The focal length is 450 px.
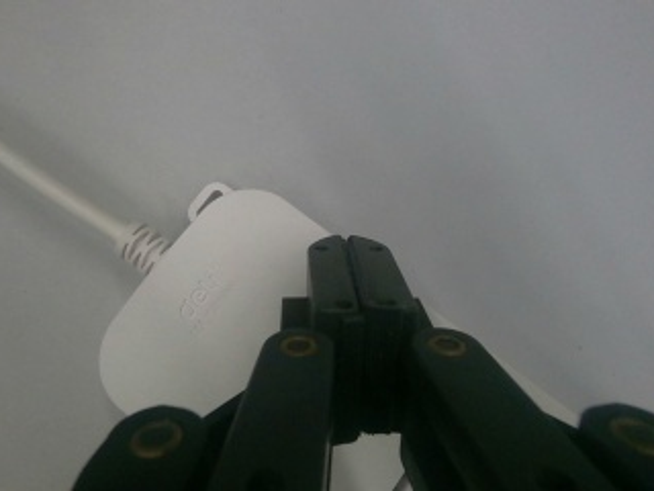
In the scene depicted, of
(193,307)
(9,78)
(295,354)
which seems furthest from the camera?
(9,78)

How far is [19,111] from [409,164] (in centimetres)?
13.9

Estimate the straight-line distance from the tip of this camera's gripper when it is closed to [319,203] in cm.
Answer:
4.5

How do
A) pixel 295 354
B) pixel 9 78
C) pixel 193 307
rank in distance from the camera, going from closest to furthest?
pixel 295 354 < pixel 193 307 < pixel 9 78

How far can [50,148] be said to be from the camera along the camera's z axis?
147 millimetres

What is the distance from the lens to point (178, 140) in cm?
15.2

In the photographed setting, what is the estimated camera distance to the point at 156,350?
10.9 cm

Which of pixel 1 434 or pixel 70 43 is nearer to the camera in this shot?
pixel 1 434

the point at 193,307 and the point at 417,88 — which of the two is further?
the point at 417,88

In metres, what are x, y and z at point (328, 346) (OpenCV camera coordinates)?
(0.000, 0.016, 0.070)

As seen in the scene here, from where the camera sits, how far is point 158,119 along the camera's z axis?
152mm

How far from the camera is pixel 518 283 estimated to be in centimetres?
15.3

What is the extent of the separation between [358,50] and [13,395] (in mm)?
165

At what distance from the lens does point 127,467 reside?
0.05 m

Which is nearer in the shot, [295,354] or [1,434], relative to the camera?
[295,354]

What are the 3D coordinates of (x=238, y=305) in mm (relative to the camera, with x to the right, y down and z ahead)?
(-23, 15, 113)

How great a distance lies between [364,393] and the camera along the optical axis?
0.08 meters

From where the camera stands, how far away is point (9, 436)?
5.15 inches

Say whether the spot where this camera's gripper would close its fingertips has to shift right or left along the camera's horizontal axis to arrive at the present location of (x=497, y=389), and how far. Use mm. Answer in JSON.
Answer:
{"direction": "right", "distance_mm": 22}

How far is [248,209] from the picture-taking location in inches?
4.62

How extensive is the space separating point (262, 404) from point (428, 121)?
12.9 cm

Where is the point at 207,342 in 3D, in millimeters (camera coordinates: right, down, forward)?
(-30, 25, 110)

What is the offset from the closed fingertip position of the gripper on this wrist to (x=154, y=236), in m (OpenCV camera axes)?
(-0.051, -0.009, 0.013)

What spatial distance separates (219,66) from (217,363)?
106 mm

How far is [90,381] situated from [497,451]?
0.421ft

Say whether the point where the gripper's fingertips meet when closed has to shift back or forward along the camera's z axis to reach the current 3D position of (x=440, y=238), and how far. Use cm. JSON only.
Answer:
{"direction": "forward", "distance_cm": 4.1}
